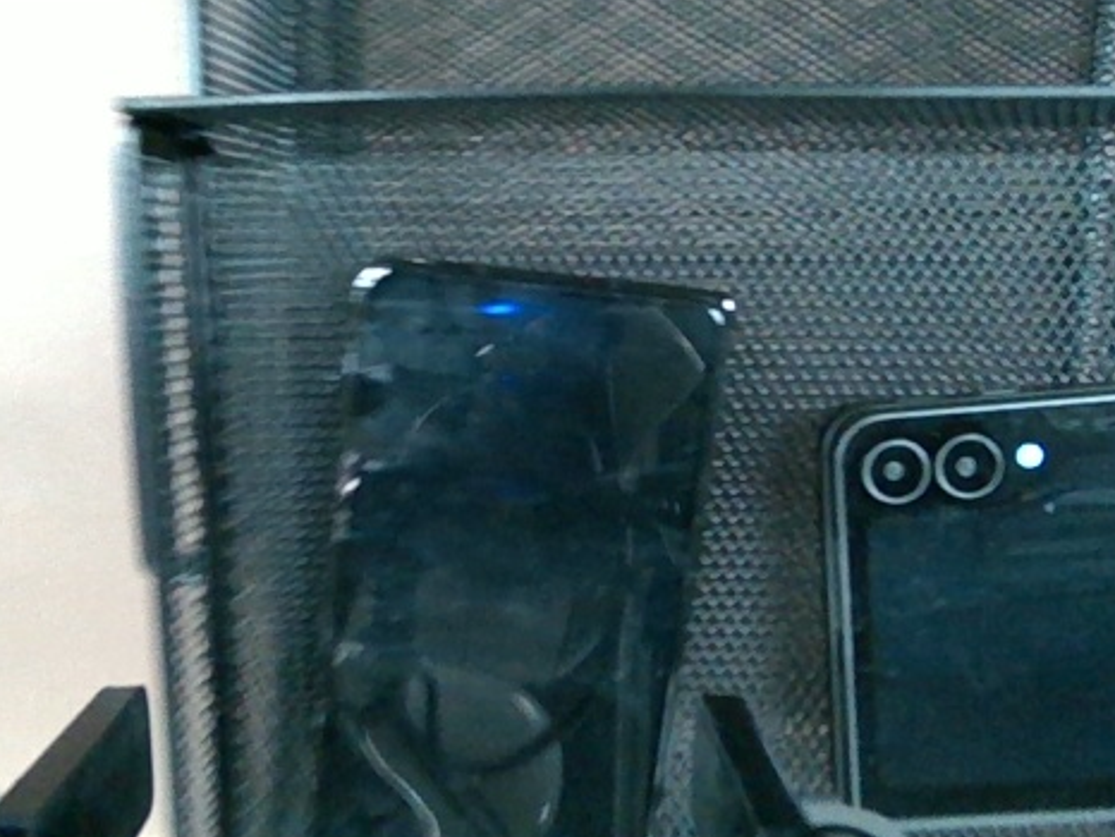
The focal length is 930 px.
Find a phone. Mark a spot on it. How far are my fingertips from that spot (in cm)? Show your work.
Where the fingertips would meet: pixel (430, 716), depth ≈ 16.4 cm
Phone: pixel (1030, 548), depth ≈ 16.9 cm
Forward = object depth - fingertip depth = 16.9 - 16.4 = 0.5 cm
Right of the fingertips ≈ 11.0 cm
Down from the fingertips ≈ -2.9 cm
Straight-line distance = √(forward² + right² + down²) = √(0.5² + 11.0² + (-2.9)²) = 11.4 cm
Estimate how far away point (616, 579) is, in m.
0.18
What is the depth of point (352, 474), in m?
0.18
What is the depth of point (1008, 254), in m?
0.29
